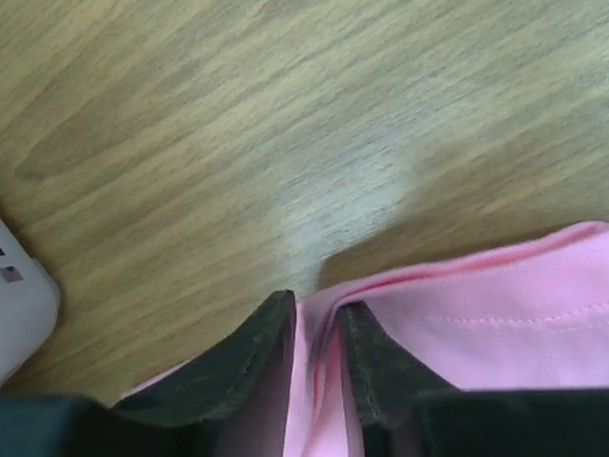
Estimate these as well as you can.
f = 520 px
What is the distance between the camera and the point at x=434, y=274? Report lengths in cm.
14.4 centimetres.
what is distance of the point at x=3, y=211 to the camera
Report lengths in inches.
8.2 inches.
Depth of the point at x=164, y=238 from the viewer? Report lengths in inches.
7.2 inches.
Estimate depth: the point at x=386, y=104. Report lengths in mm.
144 millimetres.
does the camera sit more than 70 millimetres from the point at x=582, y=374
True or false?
True.
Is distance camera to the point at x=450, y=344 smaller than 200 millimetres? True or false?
True.
